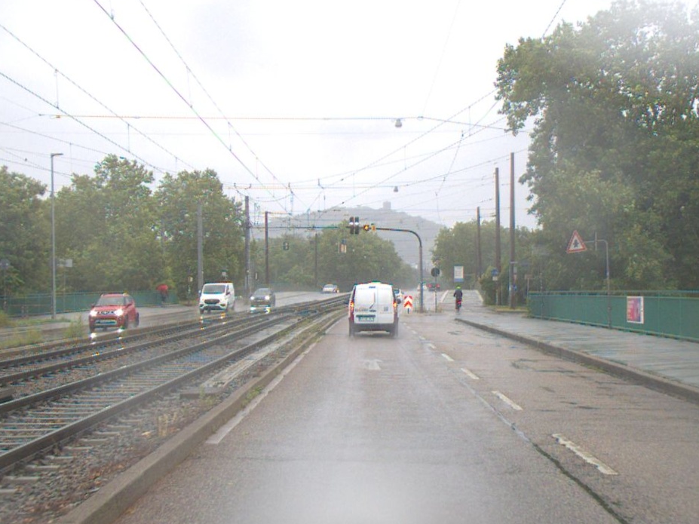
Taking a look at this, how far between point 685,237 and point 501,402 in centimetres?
4692

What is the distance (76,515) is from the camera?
7.58 meters

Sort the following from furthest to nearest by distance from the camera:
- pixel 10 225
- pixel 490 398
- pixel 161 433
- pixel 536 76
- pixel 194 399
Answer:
pixel 10 225 > pixel 536 76 > pixel 490 398 > pixel 194 399 > pixel 161 433

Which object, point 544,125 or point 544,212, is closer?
point 544,212

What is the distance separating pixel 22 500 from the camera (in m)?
9.20

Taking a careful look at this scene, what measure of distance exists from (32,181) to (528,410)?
6273 centimetres

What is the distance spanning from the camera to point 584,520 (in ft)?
26.9

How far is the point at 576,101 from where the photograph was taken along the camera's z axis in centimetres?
6512

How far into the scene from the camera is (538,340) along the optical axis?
3492 cm

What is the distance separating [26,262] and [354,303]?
108 ft

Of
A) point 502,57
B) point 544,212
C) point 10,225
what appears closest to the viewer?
point 544,212

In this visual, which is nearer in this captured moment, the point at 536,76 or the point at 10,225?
the point at 536,76

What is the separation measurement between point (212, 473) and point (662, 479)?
3825 mm

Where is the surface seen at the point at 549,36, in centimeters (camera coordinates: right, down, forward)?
(1075, -1155, 6534)

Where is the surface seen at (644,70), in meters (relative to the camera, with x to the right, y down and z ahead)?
(15.56, -9.64, 63.97)

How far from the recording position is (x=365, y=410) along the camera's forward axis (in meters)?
16.0

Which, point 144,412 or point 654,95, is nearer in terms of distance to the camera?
point 144,412

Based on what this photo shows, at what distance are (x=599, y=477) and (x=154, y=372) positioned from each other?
15.7m

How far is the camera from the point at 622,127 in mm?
62762

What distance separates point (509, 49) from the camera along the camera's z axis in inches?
2728

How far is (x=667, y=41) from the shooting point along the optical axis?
65.9m

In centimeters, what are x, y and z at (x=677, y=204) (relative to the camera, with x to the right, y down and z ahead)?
(1767, -293, 6507)

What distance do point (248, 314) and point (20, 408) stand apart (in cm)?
5443
